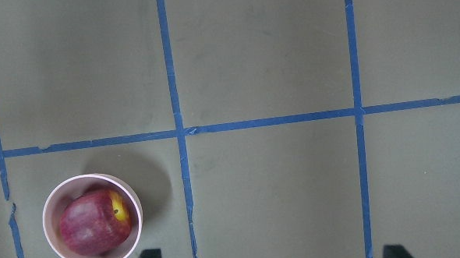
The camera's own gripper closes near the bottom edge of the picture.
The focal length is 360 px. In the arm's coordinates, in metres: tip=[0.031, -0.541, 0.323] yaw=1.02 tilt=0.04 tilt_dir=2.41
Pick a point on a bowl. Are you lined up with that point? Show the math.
Bowl: pixel (72, 188)
Going straight down, the gripper lands at: (252, 154)
Error right in the image ≈ -0.234 m
Error up in the image ≈ -0.037 m
Image right, in the arm's axes = (cos(yaw), sin(yaw)) = (cos(1.02), sin(1.02)) = (0.523, 0.852)
Image up, in the arm's axes = (-sin(yaw), cos(yaw)) = (-0.852, 0.523)
Move = error right * image right + error up * image up = -0.234 * (0.523, 0.852) + (-0.037) * (-0.852, 0.523) = (-0.091, -0.219) m
New position = tip + move = (0.031, -0.541) + (-0.091, -0.219) = (-0.060, -0.760) m
Distance to move = sqrt((-0.091)^2 + (-0.219)^2) = 0.237 m
Lined up (within 0.02 m)? 0.237 >= 0.02, so no
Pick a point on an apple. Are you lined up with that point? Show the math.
Apple: pixel (95, 221)
Going straight down, the gripper lands at: (252, 154)
Error right in the image ≈ -0.192 m
Error up in the image ≈ -0.071 m
Image right, in the arm's axes = (cos(yaw), sin(yaw)) = (cos(1.02), sin(1.02)) = (0.523, 0.852)
Image up, in the arm's axes = (-sin(yaw), cos(yaw)) = (-0.852, 0.523)
Move = error right * image right + error up * image up = -0.192 * (0.523, 0.852) + (-0.071) * (-0.852, 0.523) = (-0.040, -0.201) m
New position = tip + move = (0.031, -0.541) + (-0.040, -0.201) = (-0.009, -0.742) m
Distance to move = sqrt((-0.040)^2 + (-0.201)^2) = 0.205 m
Lined up (within 0.02 m)? 0.205 >= 0.02, so no
